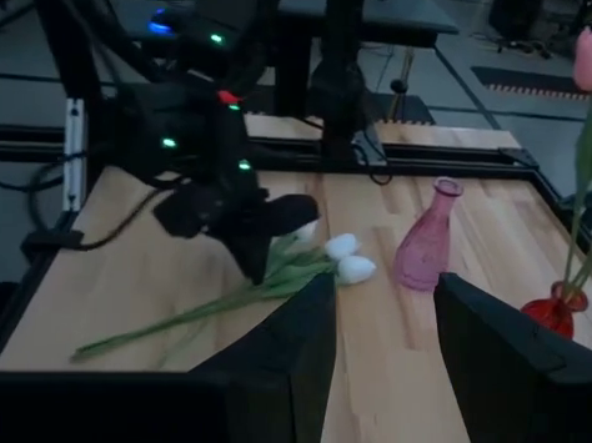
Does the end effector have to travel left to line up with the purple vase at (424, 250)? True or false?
false
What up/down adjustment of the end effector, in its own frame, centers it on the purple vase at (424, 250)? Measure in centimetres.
down by 15.0 centimetres
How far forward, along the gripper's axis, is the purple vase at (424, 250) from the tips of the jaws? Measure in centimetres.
34.8 centimetres
